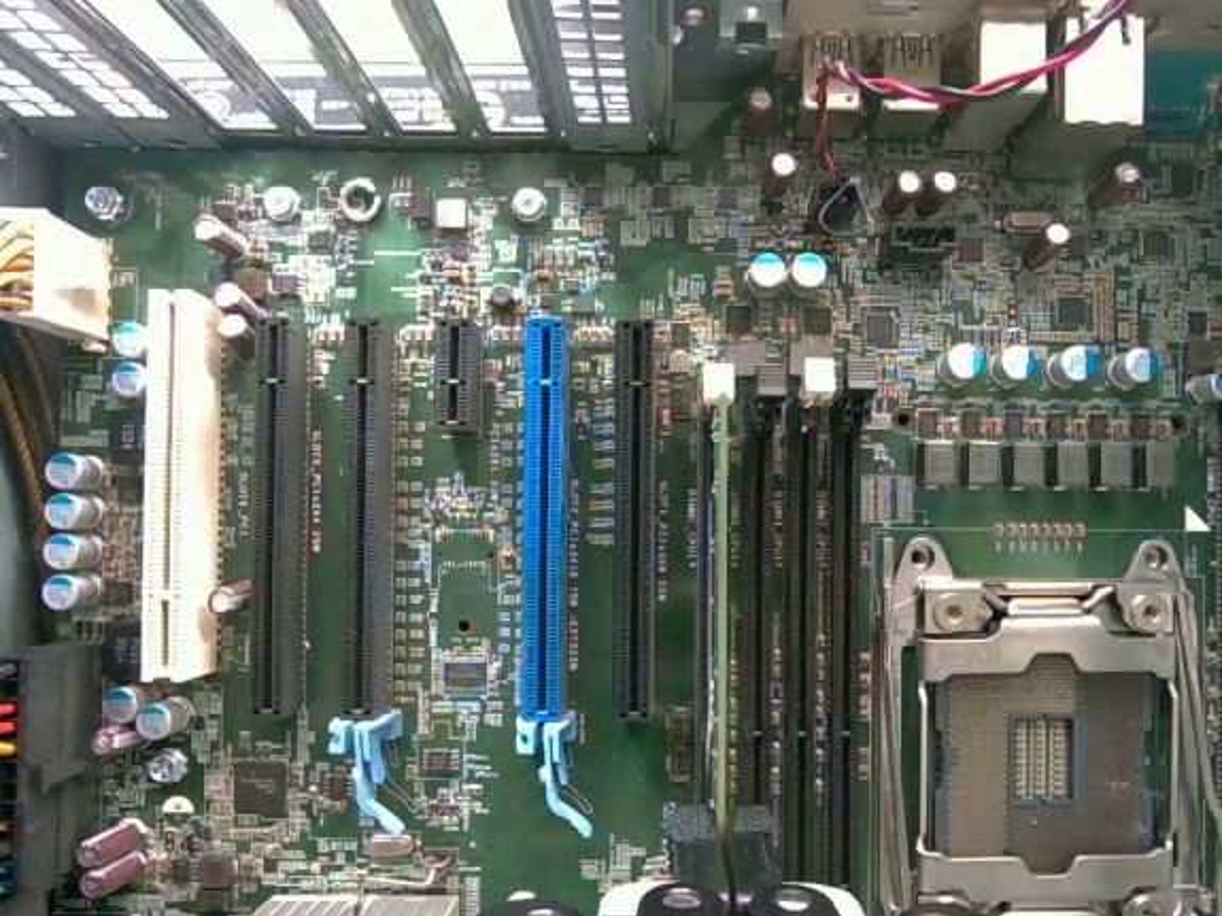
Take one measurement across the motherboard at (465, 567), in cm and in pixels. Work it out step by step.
Real span ≈ 27.4 cm
Edge pixels: (54, 575), (1220, 555)
Span in the image = √((1220 − 54)² + (575 − 555)²) = 1166 px
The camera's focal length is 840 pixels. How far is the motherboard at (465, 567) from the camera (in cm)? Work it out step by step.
Depth = focal length × real span / span in the image = 840 × 27.4 / 1166 = 19.7 cm
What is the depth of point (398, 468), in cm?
19.8
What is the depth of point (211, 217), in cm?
18.7
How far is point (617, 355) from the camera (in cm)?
19.2
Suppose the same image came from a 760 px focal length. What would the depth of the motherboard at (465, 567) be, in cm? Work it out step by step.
Depth = focal length × real span / span in the image = 760 × 27.4 / 1166 = 17.9 cm
